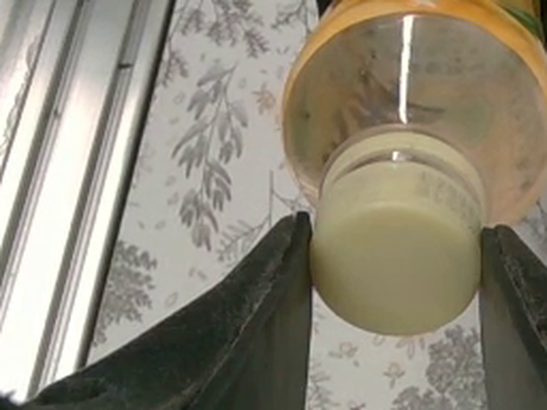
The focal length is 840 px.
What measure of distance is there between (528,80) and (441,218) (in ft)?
0.149

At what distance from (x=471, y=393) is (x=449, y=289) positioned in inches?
13.20

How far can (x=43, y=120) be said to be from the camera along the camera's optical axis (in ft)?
1.543

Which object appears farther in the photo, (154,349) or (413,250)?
(413,250)

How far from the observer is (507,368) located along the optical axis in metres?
0.108

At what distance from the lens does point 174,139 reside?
476 millimetres

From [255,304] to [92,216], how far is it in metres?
0.364

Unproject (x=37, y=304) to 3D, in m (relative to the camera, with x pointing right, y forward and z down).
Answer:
(-0.115, 0.444, 0.048)

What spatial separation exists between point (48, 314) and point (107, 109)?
11.3cm

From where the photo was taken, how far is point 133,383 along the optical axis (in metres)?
0.083

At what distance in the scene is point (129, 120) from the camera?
0.476 metres

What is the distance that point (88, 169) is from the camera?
0.466 metres

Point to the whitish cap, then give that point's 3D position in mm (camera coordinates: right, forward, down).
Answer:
(398, 244), at (21, 140, 7)

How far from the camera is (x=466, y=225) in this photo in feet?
0.457

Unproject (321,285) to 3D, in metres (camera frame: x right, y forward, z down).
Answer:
(0.009, 0.148, 0.014)

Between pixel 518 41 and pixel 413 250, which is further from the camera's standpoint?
pixel 518 41

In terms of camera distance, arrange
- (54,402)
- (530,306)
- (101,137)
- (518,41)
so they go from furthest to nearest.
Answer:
(101,137), (518,41), (530,306), (54,402)

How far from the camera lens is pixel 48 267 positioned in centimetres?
45.0
